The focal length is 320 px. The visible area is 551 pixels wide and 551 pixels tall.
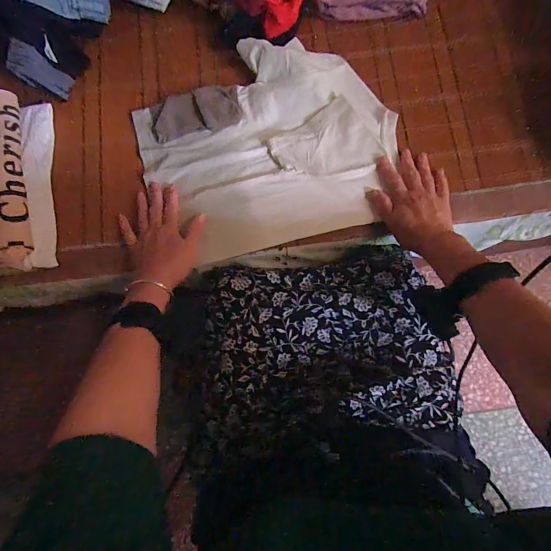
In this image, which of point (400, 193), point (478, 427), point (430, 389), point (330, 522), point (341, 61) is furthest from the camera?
point (478, 427)

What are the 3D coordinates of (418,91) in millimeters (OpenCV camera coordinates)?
(245, -315, 541)

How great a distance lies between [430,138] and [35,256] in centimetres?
64.3

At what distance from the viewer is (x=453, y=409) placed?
41.4 cm

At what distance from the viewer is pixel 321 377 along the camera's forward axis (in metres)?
0.437

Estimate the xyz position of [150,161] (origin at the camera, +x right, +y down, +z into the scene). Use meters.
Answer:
(-0.205, -0.186, 0.516)

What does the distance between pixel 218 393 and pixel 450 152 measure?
0.513 meters

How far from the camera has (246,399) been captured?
1.332 ft

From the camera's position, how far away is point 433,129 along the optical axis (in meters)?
0.526

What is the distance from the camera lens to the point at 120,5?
21.36 inches

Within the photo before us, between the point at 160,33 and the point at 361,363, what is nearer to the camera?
the point at 361,363

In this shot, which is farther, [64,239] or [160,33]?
[160,33]

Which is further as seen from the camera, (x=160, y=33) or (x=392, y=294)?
(x=160, y=33)

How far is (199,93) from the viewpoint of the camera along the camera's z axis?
52.1 centimetres

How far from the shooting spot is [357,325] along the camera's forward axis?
0.449 m

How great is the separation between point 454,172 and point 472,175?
2.8cm

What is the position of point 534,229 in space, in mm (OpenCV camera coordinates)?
(448, -80, 546)

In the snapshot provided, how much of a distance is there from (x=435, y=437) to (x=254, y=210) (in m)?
0.394

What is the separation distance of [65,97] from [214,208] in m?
0.328

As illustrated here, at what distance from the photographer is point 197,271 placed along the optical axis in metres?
0.466

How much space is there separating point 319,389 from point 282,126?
40.9 centimetres

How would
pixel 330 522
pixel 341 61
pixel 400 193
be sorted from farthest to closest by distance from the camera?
1. pixel 341 61
2. pixel 400 193
3. pixel 330 522

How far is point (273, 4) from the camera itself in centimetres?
52.9
